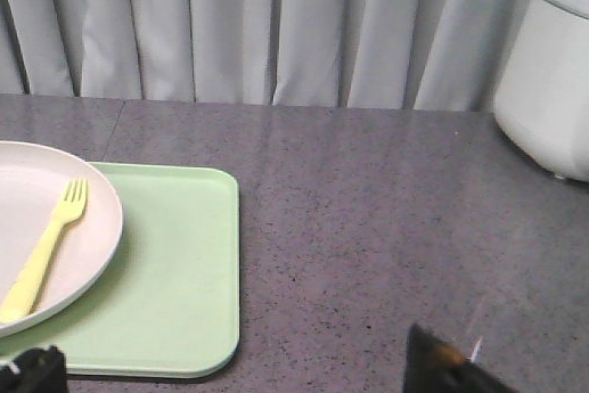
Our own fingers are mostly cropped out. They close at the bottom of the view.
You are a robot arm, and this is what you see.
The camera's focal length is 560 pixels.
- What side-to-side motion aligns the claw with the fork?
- Left by 6.0 inches
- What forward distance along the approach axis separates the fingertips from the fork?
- 10.4 inches
